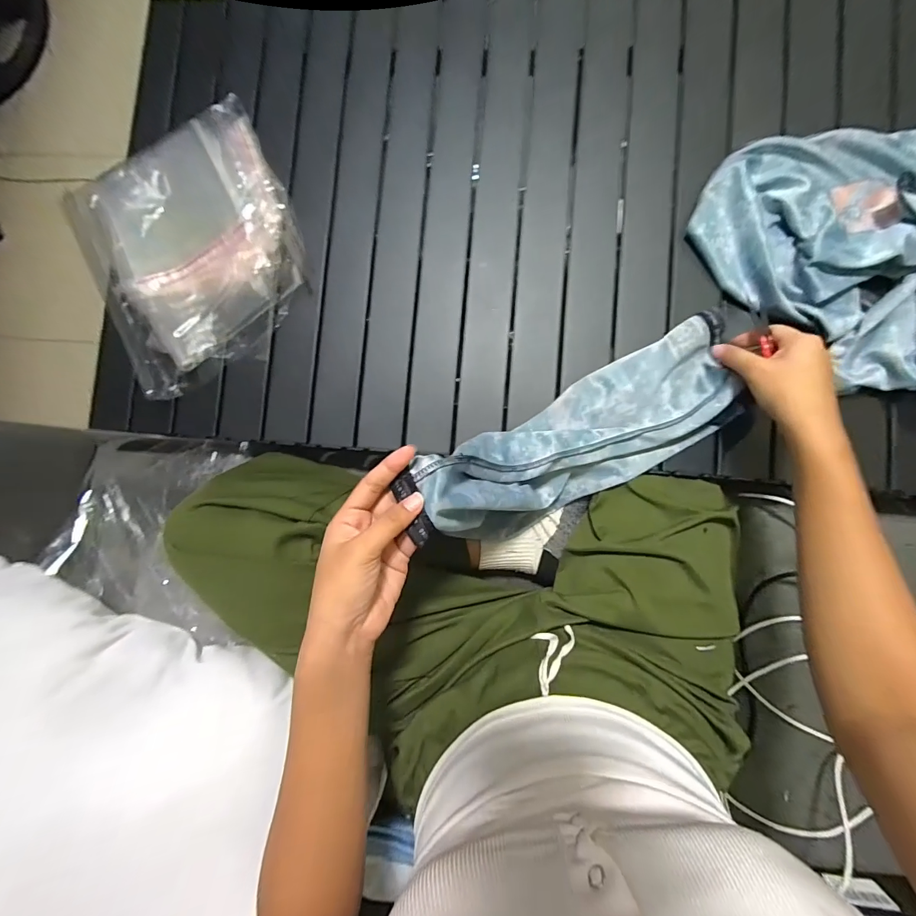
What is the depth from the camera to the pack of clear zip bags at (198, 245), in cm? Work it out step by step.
Edge pixels: (162, 138), (264, 357)
Actual size across the view ~ 30.1 cm
Size in the image = sqrt((264 - 162)**2 + (357 - 138)**2) = 242 px
Focal length ~ 390 px
Distance from the camera = focal length * actual size / size in the image = 390 * 30.1 / 242 = 48.5 cm
